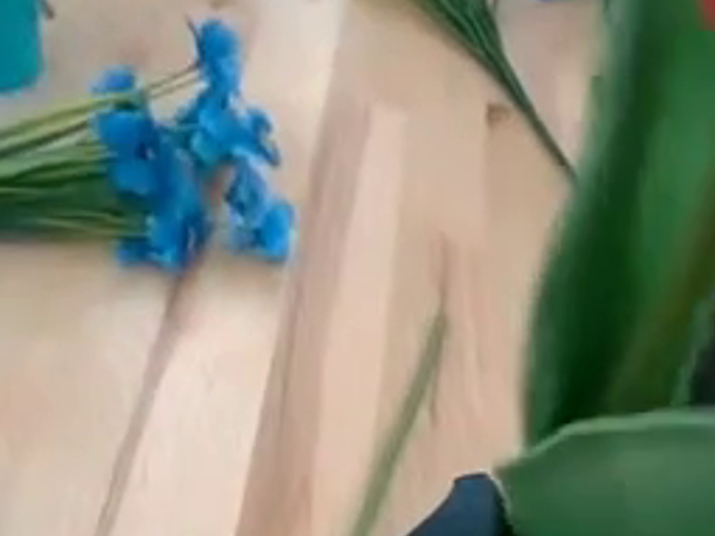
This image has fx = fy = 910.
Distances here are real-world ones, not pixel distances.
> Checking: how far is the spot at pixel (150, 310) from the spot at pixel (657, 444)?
353 mm
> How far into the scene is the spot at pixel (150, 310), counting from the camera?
412 mm
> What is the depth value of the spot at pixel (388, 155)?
524 mm
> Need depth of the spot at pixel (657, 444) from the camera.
78 mm
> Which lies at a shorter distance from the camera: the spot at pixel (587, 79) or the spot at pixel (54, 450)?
the spot at pixel (54, 450)
